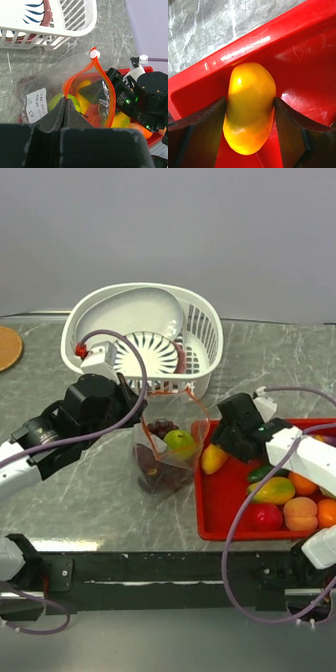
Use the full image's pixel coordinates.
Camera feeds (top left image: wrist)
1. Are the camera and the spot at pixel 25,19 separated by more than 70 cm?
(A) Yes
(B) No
B
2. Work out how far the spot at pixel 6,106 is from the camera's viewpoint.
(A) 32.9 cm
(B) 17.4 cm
A
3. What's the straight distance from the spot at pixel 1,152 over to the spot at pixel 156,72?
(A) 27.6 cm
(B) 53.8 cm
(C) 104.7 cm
A
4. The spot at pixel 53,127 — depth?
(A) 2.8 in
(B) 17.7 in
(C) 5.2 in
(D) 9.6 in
A
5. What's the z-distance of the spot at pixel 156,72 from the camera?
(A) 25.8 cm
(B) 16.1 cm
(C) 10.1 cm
A
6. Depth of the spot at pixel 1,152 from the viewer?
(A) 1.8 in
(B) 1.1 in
B
